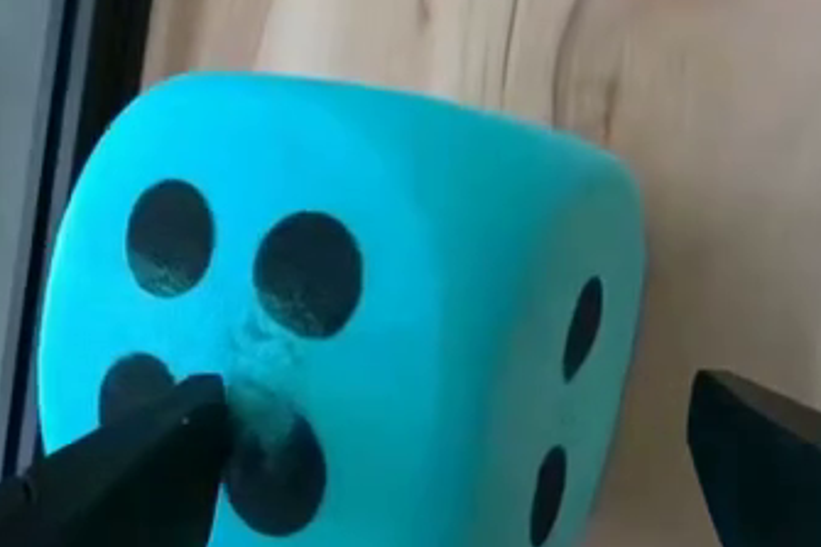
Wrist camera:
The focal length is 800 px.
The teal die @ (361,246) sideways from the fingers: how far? 0.014 metres to the left, roughly.
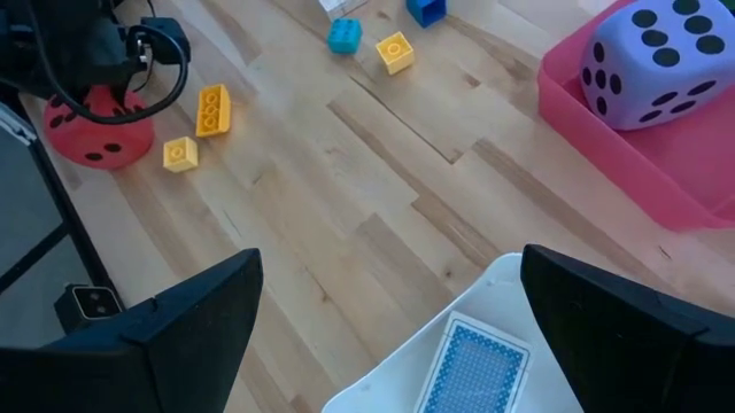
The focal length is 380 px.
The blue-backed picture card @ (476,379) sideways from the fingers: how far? 0.071 metres to the right, roughly.
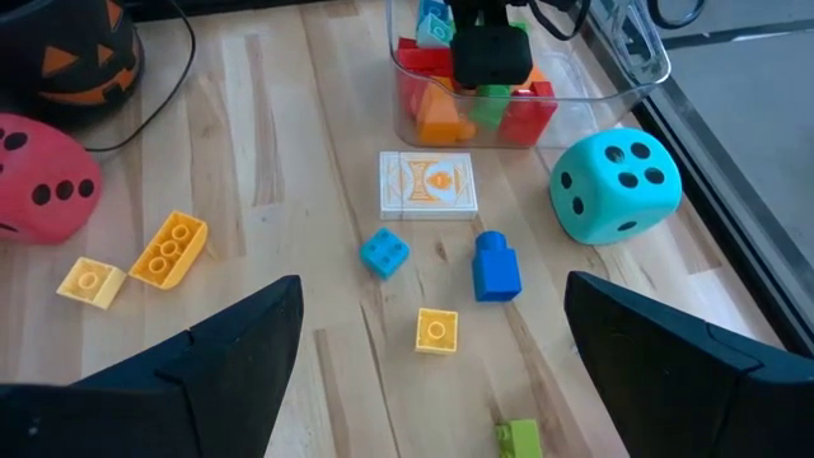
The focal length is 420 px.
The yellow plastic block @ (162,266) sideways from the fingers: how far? 0.216 metres to the left, roughly.
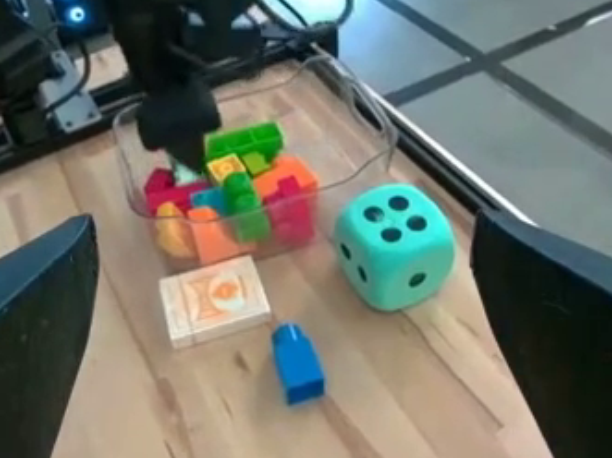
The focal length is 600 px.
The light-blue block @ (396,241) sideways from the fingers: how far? 0.117 metres to the right, roughly.
